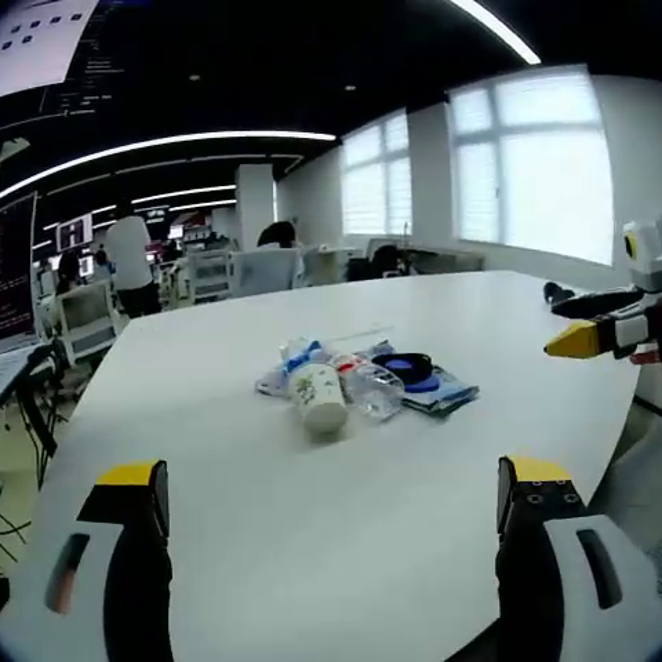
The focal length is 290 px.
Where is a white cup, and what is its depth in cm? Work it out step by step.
Pixel: (315, 386)
Edges: (295, 403), (340, 392)
Size in the image = sqrt((340 - 295)^2 + (403 - 392)^2) = 46 px
Physical size: about 5.7 cm
Distance = focal length * physical size / size in the image = 290 * 5.7 / 46 = 35.9 cm
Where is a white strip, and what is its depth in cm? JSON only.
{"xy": [214, 134], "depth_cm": 314.7}
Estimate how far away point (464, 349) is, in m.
0.57
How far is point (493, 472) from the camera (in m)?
0.26
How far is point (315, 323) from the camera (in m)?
0.77
